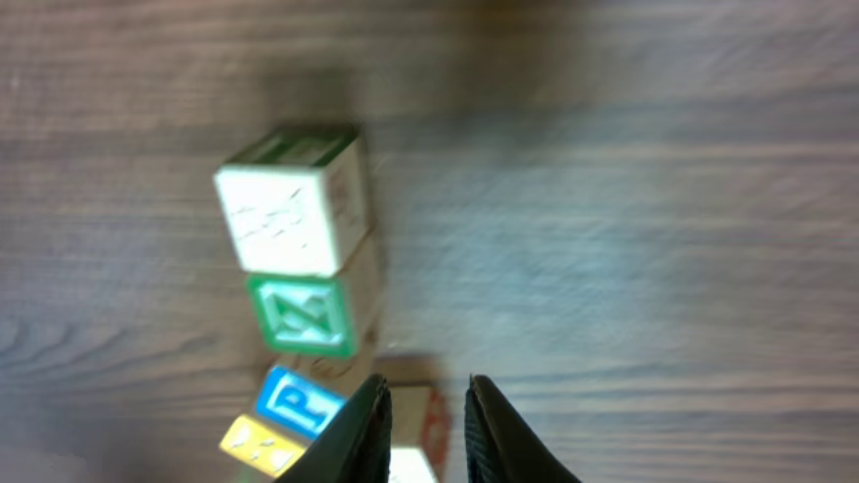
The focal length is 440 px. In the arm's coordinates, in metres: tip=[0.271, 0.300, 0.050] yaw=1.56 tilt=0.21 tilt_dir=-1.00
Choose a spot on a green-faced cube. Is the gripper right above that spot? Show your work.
Green-faced cube: at (290, 185)
Where the gripper would land: (457, 256)
Offset right in the image ≈ -0.038 m
Offset up in the image ≈ 0.036 m
Image right, in the arm's axes = (cos(yaw), sin(yaw)) = (cos(1.56), sin(1.56)) = (0.011, 1.000)
Image up, in the arm's axes = (-sin(yaw), cos(yaw)) = (-1.000, 0.011)
Move = offset right * image right + offset up * image up = -0.038 * (0.011, 1.000) + 0.036 * (-1.000, 0.011) = (-0.036, -0.038) m
Goal = tip + move = (0.271, 0.300) + (-0.036, -0.038) = (0.235, 0.262) m
Distance to move = sqrt((-0.036)^2 + (-0.038)^2) = 0.052 m
Lined up (within 0.02 m)? 0.052 >= 0.02, so no
